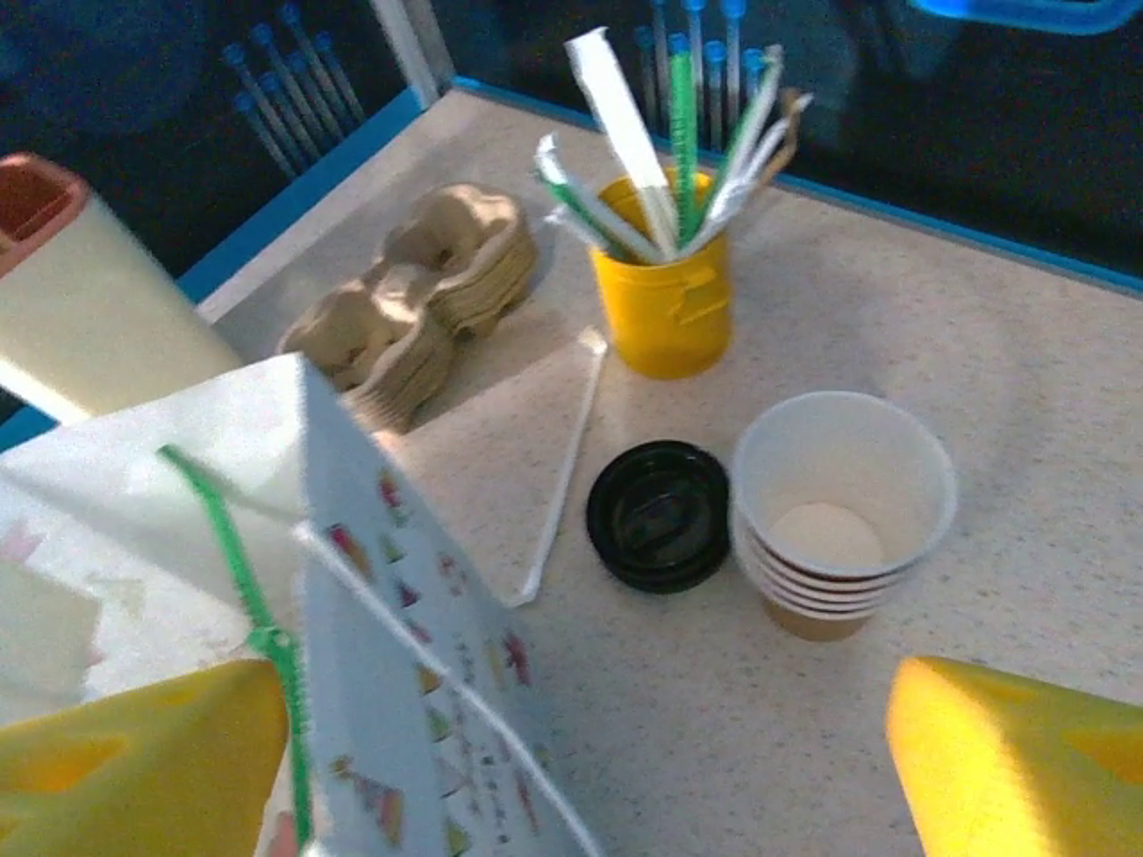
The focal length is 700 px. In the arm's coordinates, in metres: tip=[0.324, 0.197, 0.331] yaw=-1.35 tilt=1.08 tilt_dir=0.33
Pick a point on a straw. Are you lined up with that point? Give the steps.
Straw: pixel (570, 468)
Where the gripper would land if lowered straight down: below the picture
Offset right in the picture ≈ -0.069 m
Offset up in the picture ≈ 0.236 m
Picture right, in the arm's axes = (cos(yaw), sin(yaw)) = (cos(-1.35), sin(-1.35)) = (0.219, -0.976)
Picture up, in the arm's axes = (-sin(yaw), cos(yaw)) = (0.976, 0.219)
Move = offset right × picture right + offset up × picture up = -0.069 × (0.219, -0.976) + 0.236 × (0.976, 0.219) = (0.215, 0.119) m
Target = tip + move = (0.324, 0.197) + (0.215, 0.119) = (0.539, 0.316) m
Length of the move = √(0.215² + 0.119²) = 0.246 m
Lined up (within 0.02 m)? 0.246 ≥ 0.02, so no
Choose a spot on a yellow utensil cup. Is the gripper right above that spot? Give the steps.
Yellow utensil cup: pixel (667, 293)
Where the gripper would land if lowered straight down: below the picture
Offset right in the picture ≈ 0.013 m
Offset up in the picture ≈ 0.298 m
Picture right, in the arm's axes = (cos(yaw), sin(yaw)) = (cos(-1.35), sin(-1.35)) = (0.219, -0.976)
Picture up, in the arm's axes = (-sin(yaw), cos(yaw)) = (0.976, 0.219)
Move = offset right × picture right + offset up × picture up = 0.013 × (0.219, -0.976) + 0.298 × (0.976, 0.219) = (0.294, 0.053) m
Target = tip + move = (0.324, 0.197) + (0.294, 0.053) = (0.618, 0.250) m
Length of the move = √(0.294² + 0.053²) = 0.299 m
Lined up (within 0.02 m)? 0.299 ≥ 0.02, so no
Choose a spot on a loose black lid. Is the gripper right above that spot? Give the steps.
Loose black lid: pixel (663, 515)
Where the gripper would land if lowered straight down: below the picture
Offset right in the picture ≈ -0.005 m
Offset up in the picture ≈ 0.177 m
Picture right, in the arm's axes = (cos(yaw), sin(yaw)) = (cos(-1.35), sin(-1.35)) = (0.219, -0.976)
Picture up, in the arm's axes = (-sin(yaw), cos(yaw)) = (0.976, 0.219)
Move = offset right × picture right + offset up × picture up = -0.005 × (0.219, -0.976) + 0.177 × (0.976, 0.219) = (0.172, 0.044) m
Target = tip + move = (0.324, 0.197) + (0.172, 0.044) = (0.496, 0.241) m
Length of the move = √(0.172² + 0.044²) = 0.178 m
Lined up (within 0.02 m)? 0.178 ≥ 0.02, so no
